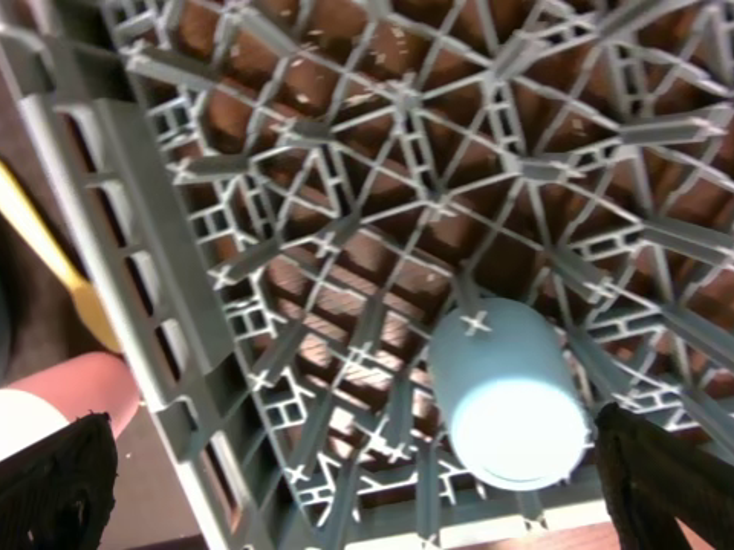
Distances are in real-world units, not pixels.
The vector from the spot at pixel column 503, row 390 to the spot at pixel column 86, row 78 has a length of 26.0 centimetres.
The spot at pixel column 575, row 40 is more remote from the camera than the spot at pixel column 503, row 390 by 4.8 centimetres.
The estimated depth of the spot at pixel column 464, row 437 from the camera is 21.8 centimetres.
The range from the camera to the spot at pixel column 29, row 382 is 27.8 centimetres.
